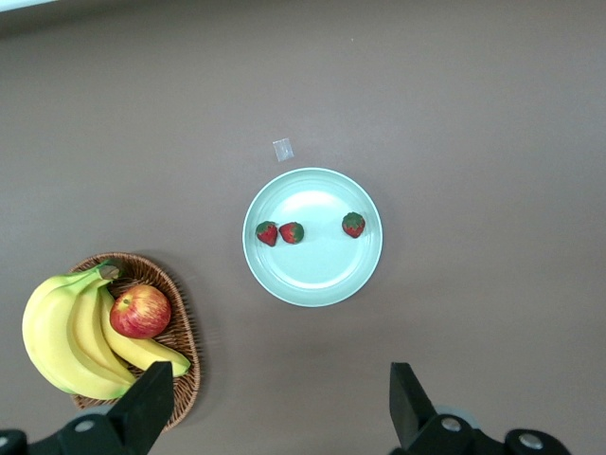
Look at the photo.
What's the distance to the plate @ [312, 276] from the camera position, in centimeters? About 54.0 centimeters from the camera.
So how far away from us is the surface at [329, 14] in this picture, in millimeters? About 528 millimeters.
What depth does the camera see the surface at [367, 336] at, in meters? Maybe 0.545 meters.
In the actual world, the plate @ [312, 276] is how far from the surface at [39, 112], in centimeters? 49.2 centimeters
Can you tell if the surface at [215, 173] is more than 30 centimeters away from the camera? Yes
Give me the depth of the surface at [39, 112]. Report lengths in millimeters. About 563 millimeters from the camera.
